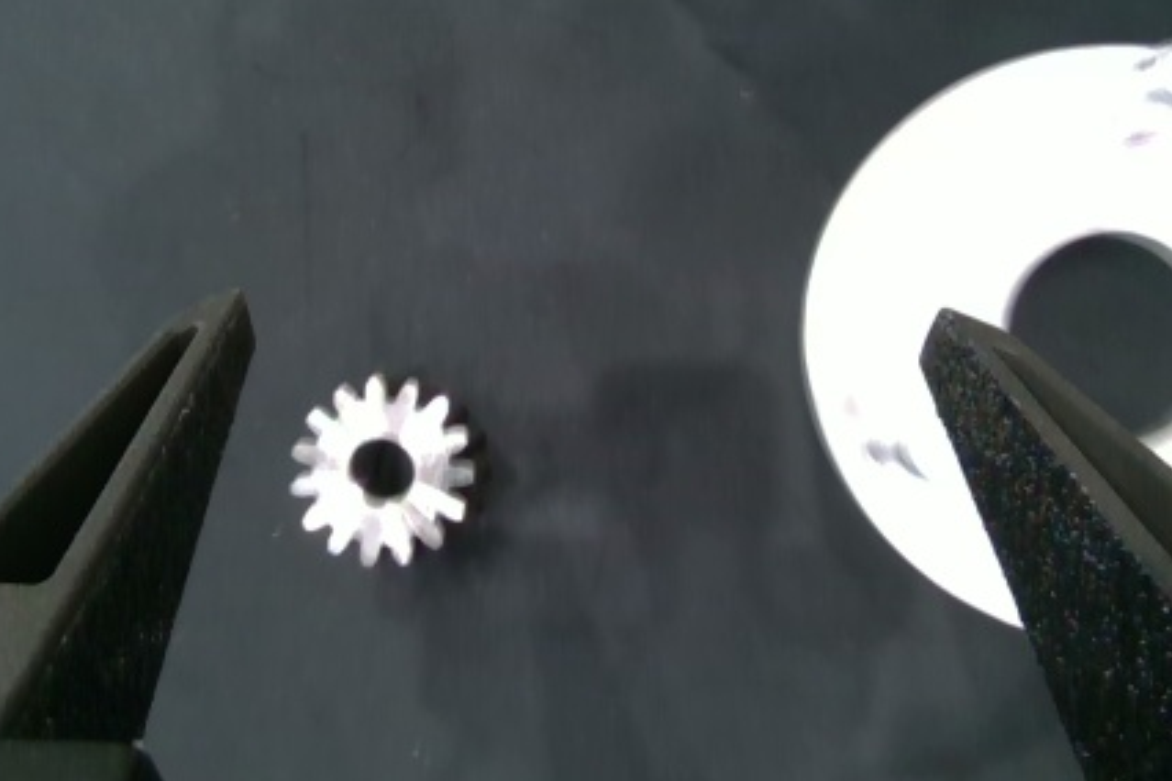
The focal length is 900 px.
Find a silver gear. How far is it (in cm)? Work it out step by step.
Position in the image: (378, 521)
Edge pixels: (382, 378), (382, 545)
Apparent size = 545 - 378 = 167 px
Physical size: about 3.8 cm
Depth = focal length * physical size / apparent size = 900 * 3.8 / 167 = 20.5 cm
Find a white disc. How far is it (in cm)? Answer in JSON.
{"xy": [1154, 147], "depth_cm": 20.1}
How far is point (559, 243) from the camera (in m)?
0.22
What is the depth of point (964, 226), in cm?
20.5
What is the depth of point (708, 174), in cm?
22.1
